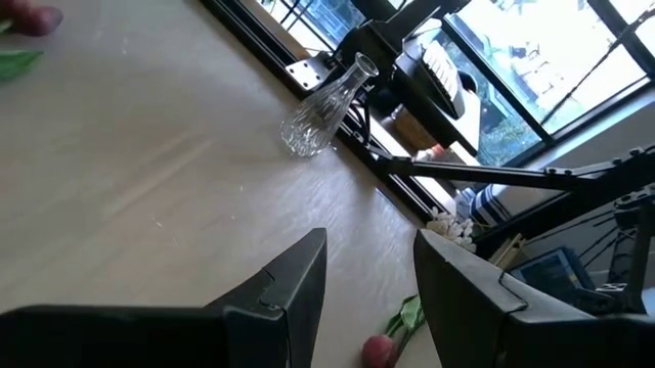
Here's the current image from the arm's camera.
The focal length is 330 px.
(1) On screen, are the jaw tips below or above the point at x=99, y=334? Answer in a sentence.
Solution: The jaw tips appear above the point at x=99, y=334 in the photo.
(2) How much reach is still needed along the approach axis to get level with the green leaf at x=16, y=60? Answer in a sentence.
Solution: It's 18.3 cm.
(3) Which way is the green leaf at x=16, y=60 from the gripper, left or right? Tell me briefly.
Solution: Left, no doubt.
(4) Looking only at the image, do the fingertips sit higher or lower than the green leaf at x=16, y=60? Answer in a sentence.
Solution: In the image, the fingertips appear lower than the green leaf at x=16, y=60.
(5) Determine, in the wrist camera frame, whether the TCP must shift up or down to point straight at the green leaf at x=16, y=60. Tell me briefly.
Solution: Needs to go up.
